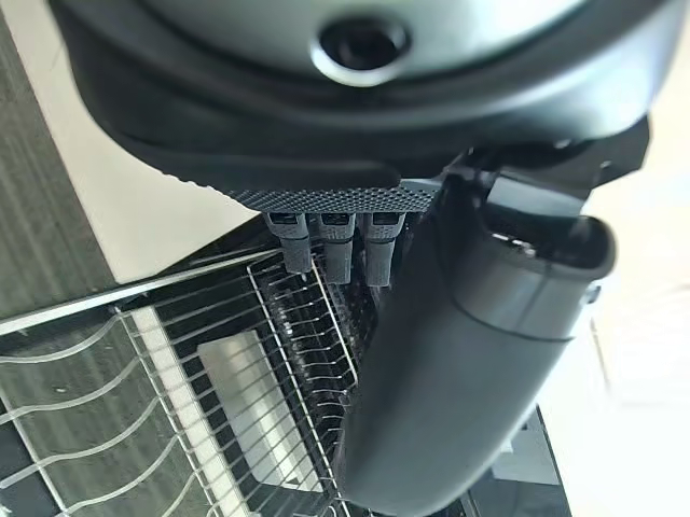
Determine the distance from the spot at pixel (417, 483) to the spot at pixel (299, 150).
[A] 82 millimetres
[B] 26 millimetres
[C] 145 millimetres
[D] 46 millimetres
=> A
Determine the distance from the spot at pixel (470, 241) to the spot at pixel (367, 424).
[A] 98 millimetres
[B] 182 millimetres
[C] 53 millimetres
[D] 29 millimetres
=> C
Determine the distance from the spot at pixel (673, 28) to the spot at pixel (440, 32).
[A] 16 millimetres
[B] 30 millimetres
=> B
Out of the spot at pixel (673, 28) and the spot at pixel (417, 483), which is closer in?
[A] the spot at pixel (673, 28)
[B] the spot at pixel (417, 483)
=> A
